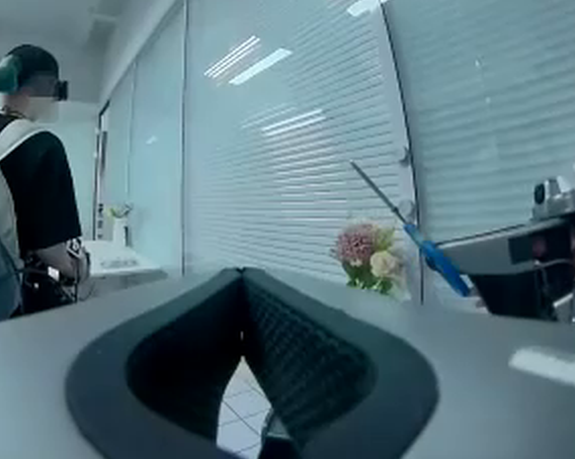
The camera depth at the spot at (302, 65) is 778 mm.
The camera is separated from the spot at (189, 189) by 1368 mm.
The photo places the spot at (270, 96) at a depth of 900 mm.
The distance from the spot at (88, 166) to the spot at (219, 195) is 3731 mm.
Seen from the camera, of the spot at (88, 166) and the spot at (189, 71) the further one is the spot at (88, 166).
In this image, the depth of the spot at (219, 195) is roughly 1163 mm.
